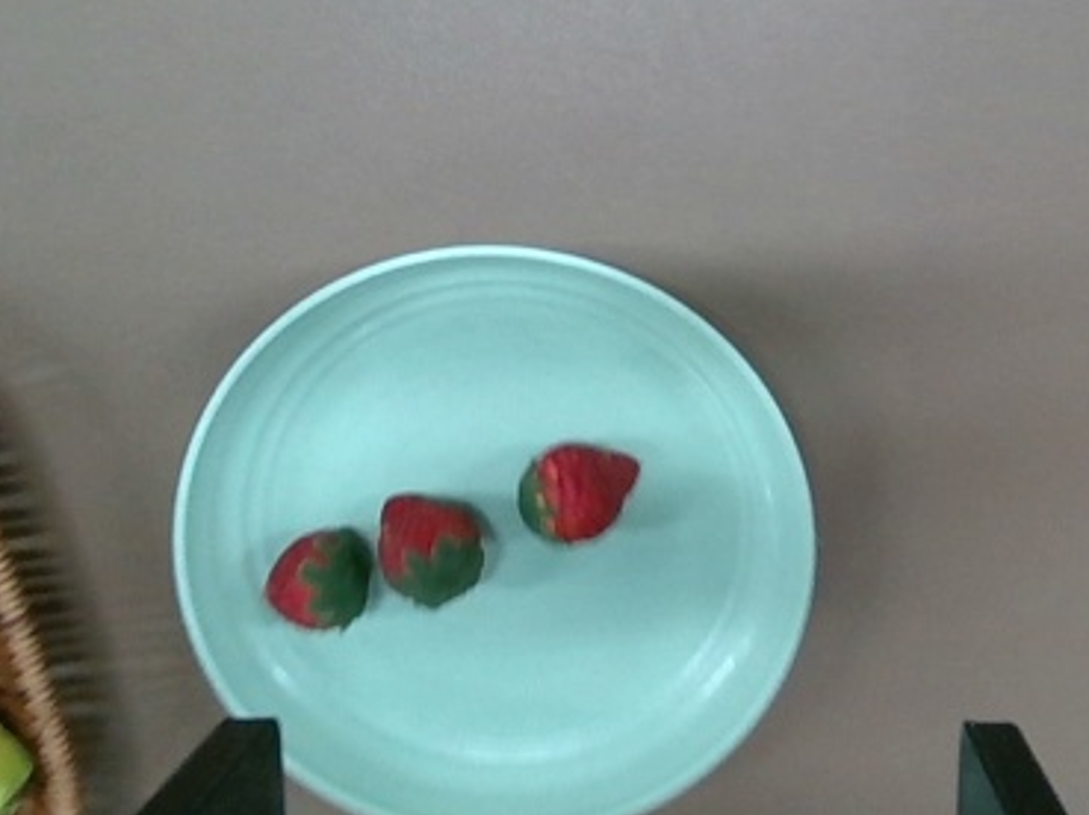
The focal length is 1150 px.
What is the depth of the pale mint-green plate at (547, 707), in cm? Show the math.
Real size ~ 19.5 cm
Opposite edges: (175, 546), (813, 546)
Size in the image = 813 - 175 = 638 px
Depth = focal length * real size / size in the image = 1150 * 19.5 / 638 = 35.1 cm
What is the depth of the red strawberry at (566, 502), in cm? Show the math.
Real size ~ 3.0 cm
Opposite edges: (549, 537), (594, 447)
Size in the image = sqrt((594 - 549)**2 + (537 - 447)**2) = 101 px
Depth = focal length * real size / size in the image = 1150 * 3.0 / 101 = 34.2 cm
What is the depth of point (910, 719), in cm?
39.6
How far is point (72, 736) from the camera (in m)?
0.384
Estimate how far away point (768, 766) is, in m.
0.397
